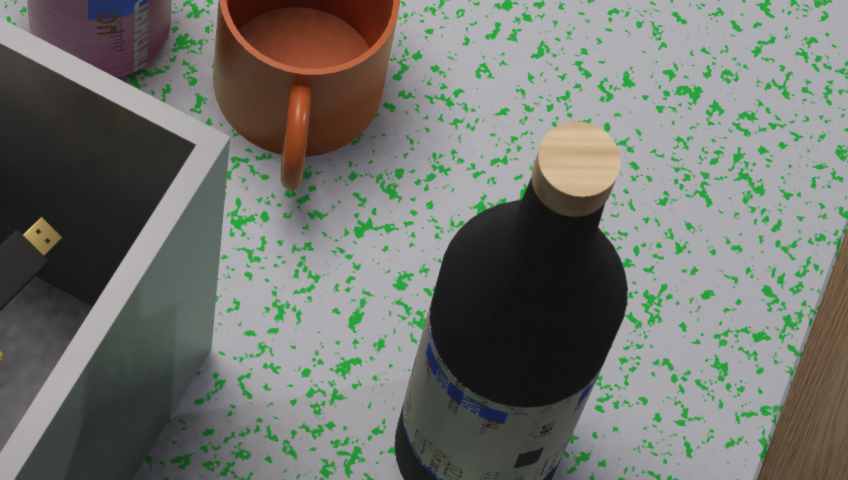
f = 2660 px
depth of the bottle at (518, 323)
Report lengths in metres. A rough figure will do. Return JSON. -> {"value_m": 1.03}
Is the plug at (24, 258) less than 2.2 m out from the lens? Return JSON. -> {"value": true}
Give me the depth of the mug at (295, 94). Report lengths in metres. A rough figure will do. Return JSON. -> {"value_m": 1.21}
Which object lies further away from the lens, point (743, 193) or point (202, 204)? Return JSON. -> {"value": "point (743, 193)"}
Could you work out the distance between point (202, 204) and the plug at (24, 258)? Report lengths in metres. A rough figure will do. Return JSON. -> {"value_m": 0.08}
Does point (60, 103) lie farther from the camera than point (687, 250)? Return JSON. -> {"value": false}
